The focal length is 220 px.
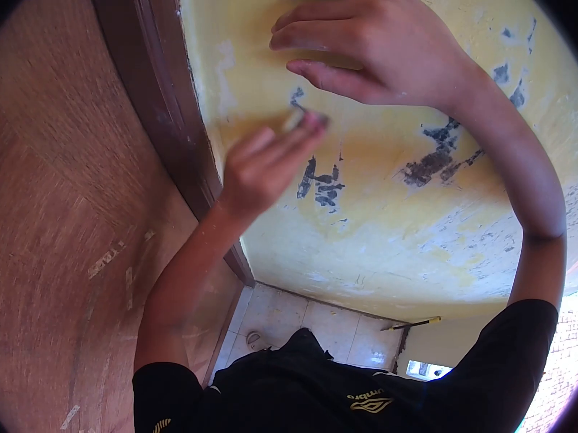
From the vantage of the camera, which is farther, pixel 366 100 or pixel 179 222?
pixel 179 222

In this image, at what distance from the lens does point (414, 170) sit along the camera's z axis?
0.251 metres

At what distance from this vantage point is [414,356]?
1090 millimetres

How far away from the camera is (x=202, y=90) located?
22.7 centimetres

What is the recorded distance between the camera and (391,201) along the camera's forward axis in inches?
12.68

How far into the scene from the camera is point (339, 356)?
1270 millimetres

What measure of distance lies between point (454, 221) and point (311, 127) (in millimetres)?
282

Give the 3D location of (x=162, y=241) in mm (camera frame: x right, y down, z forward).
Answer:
(-238, 46, 371)

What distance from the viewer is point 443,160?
0.712ft

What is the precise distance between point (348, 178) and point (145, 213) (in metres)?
0.318

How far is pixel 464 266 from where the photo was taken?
1.331ft

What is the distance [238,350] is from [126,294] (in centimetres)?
119.7

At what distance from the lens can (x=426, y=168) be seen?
24.0cm

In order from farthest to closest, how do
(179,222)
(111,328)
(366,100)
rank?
(179,222)
(111,328)
(366,100)

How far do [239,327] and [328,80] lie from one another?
145.7 centimetres

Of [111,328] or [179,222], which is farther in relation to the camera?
[179,222]

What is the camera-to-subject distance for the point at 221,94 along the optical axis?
9.24 inches

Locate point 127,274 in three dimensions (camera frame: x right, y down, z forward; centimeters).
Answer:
(-25.9, 9.1, 28.1)

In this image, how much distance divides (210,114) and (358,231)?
1.144 feet

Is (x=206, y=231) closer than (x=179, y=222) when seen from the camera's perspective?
Yes

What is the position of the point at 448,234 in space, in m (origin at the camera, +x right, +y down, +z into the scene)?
(0.295, 0.029, 0.333)

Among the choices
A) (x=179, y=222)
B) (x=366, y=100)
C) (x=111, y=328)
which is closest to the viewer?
(x=366, y=100)

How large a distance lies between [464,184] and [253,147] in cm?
27.6
